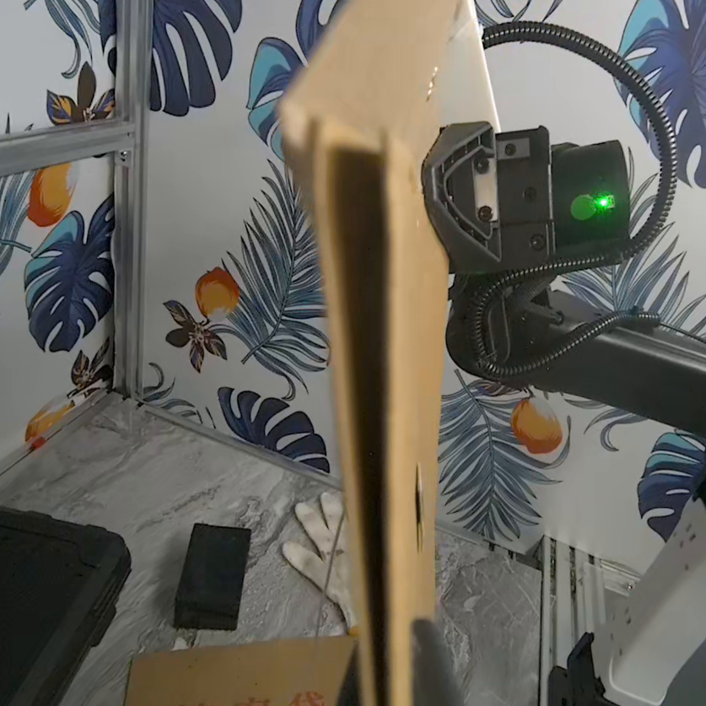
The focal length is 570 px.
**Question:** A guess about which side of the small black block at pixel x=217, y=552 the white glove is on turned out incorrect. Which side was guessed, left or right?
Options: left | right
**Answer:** left

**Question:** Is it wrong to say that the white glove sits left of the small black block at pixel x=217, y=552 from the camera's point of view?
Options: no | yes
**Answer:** yes

